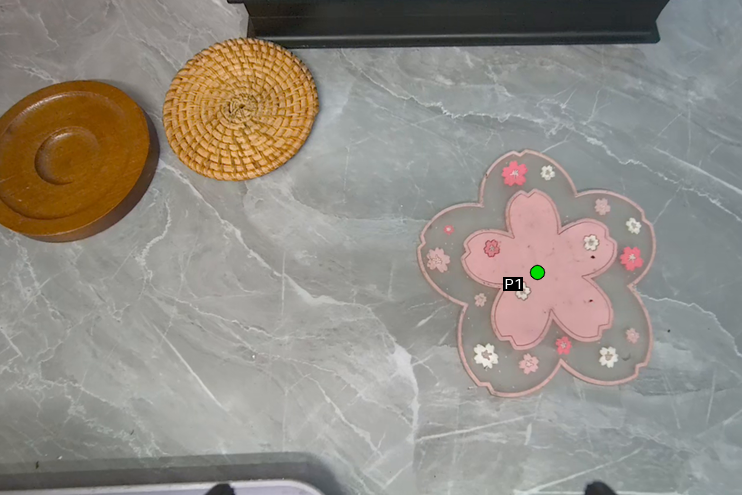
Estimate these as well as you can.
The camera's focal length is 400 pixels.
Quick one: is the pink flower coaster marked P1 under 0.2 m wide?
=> yes
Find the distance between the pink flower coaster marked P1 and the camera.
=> Depth: 0.256 m.
